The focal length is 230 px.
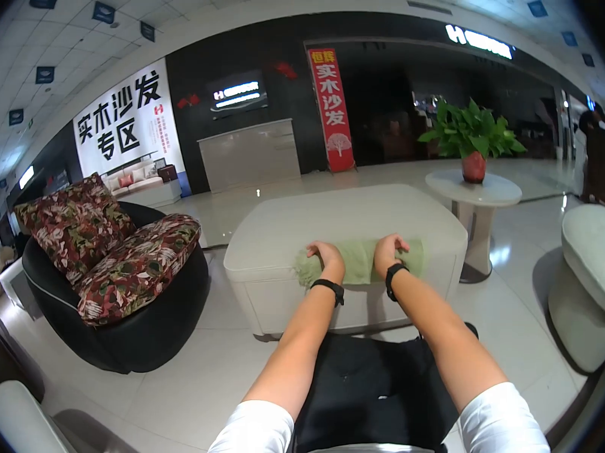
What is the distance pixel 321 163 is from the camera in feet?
11.953

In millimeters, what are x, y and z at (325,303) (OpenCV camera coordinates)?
(43, 141, 407)

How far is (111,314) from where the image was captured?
0.567 meters

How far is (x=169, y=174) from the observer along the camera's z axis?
4.135 meters

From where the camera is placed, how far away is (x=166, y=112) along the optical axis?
12.556 feet

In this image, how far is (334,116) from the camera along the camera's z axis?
3469 millimetres

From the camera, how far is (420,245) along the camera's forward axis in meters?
0.612

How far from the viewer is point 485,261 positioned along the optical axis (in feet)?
3.055

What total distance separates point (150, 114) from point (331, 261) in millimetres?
5200

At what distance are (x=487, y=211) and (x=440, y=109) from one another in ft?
1.902

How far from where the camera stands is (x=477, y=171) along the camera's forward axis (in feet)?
2.882

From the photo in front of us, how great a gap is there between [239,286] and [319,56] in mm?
3957

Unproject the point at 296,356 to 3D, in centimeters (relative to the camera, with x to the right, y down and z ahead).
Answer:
(-0.6, 18.3, 28.9)

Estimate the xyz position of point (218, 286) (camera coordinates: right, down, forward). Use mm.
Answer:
(-492, 353, 1274)

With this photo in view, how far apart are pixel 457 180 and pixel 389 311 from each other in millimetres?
755

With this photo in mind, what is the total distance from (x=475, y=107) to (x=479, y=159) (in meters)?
0.257

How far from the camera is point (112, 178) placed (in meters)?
4.633
